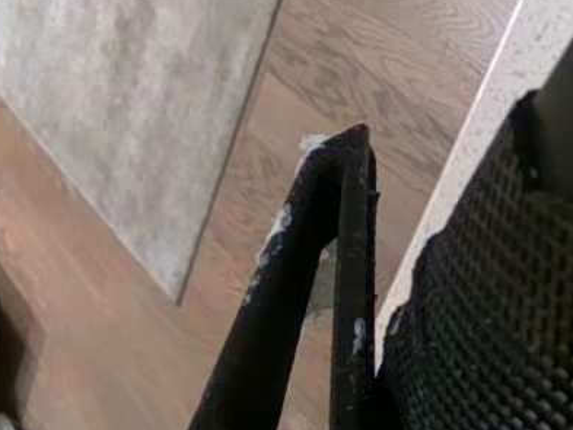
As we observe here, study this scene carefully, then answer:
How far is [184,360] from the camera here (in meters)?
2.147

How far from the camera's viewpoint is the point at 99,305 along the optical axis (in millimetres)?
2431

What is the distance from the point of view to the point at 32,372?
2772 mm

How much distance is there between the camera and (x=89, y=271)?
2473 millimetres

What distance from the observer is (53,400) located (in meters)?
2.684

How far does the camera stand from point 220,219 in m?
2.007

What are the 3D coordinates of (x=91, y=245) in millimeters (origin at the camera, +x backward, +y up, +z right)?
(-2451, -75, -482)

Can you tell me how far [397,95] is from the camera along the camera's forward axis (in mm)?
1589

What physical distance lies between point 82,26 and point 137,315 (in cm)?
74.0

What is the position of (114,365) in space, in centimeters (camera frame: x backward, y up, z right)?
(-239.7, -37.0, -41.5)

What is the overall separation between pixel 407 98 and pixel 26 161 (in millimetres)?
1459

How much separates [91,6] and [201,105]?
533 millimetres

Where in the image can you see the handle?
(562, 394)

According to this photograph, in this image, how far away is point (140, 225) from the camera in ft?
7.405
